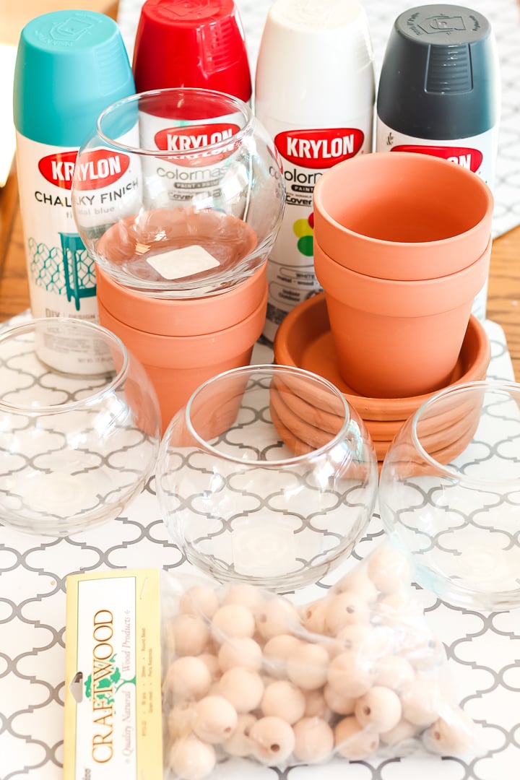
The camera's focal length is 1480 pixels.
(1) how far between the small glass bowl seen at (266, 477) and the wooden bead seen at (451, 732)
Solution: 0.140 meters
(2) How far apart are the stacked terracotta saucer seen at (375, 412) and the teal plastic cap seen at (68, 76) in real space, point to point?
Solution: 0.230 meters
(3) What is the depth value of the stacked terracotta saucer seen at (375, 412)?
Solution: 0.739 meters
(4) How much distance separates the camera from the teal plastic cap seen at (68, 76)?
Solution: 0.747 meters
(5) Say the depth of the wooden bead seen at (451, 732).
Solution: 0.619 meters
